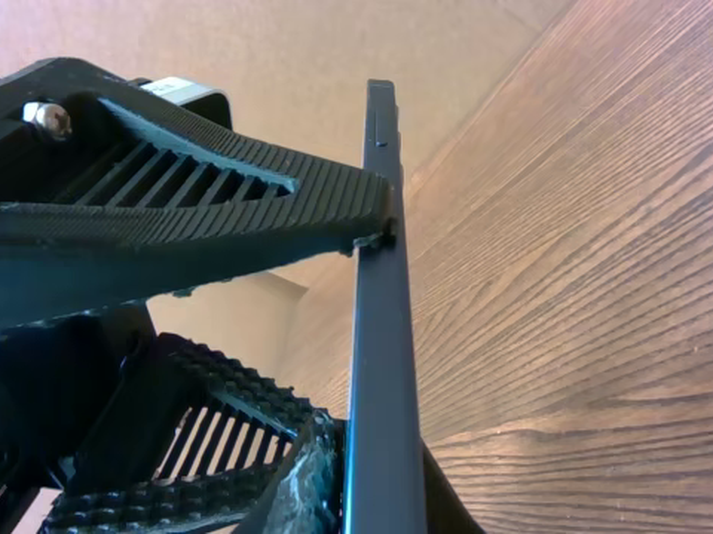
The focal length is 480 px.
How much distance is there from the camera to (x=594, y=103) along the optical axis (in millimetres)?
346

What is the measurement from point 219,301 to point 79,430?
2.938ft

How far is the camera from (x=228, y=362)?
0.506 feet

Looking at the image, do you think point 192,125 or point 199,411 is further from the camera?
point 199,411

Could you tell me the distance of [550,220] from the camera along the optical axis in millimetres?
345

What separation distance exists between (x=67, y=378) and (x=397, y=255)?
9.9cm

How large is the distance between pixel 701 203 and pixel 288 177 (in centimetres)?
24.3

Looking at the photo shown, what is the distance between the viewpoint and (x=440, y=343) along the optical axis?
0.427m

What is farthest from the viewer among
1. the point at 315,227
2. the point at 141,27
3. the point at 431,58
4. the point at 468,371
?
the point at 141,27

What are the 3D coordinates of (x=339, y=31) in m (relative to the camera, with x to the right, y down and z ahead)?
(-0.018, -0.254, 0.518)

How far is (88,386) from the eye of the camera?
5.28 inches

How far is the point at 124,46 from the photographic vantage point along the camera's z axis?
0.596 meters

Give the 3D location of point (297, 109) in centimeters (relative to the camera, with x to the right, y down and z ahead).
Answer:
(-7.4, -20.2, 61.6)

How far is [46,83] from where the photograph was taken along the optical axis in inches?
3.37

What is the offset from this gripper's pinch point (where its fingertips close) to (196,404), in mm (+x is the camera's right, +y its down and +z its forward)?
(-51, 7, 53)

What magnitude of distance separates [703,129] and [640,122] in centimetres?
4.9

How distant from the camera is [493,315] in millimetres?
367

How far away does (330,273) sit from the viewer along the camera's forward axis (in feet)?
2.888

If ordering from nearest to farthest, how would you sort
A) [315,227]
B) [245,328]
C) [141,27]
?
[315,227], [141,27], [245,328]

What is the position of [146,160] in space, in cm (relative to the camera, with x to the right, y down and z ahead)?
(-3.9, -2.0, 9.0)

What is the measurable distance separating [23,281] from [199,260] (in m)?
0.022

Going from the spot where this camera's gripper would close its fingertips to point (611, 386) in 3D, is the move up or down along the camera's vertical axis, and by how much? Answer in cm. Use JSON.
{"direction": "down", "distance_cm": 2.8}

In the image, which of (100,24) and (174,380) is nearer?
(174,380)

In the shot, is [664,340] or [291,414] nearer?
[291,414]

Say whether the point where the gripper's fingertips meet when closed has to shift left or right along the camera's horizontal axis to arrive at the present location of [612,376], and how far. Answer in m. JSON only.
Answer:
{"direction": "right", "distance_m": 0.132}

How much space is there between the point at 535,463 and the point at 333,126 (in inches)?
18.97

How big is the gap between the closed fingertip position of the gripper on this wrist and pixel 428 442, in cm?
31.3
